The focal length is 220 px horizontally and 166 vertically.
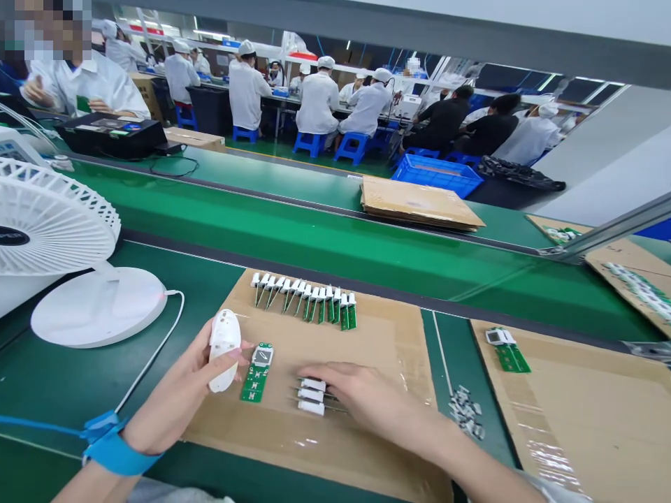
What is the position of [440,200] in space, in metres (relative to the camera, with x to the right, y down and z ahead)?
(0.345, -0.228, 0.808)

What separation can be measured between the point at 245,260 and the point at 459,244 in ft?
2.317

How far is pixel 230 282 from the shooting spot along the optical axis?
1.310 ft

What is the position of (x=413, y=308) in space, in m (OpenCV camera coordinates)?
(0.150, 0.150, 0.467)

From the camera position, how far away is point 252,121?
10.153 feet

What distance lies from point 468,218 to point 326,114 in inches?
118.26

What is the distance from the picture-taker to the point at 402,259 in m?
0.604

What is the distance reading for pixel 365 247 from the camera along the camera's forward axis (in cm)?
61.2

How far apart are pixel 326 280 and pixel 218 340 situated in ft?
0.846

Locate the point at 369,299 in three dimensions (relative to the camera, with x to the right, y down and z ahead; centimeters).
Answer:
(6.3, 12.7, 45.1)

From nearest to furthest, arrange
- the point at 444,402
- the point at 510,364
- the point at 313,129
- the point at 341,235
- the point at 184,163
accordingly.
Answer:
the point at 444,402 → the point at 510,364 → the point at 341,235 → the point at 184,163 → the point at 313,129

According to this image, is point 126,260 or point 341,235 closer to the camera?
point 126,260

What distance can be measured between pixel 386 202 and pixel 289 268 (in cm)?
44.6

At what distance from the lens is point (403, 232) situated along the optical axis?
0.777 m

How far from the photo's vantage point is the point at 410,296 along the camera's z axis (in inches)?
19.44

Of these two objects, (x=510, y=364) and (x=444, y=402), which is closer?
(x=444, y=402)

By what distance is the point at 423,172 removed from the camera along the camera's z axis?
5.806ft

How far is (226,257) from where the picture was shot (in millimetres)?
442

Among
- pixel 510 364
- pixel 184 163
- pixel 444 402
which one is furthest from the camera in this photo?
pixel 184 163

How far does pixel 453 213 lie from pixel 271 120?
14.794 ft

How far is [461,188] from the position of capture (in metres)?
1.903

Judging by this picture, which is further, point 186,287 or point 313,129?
point 313,129

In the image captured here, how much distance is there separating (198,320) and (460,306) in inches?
20.23
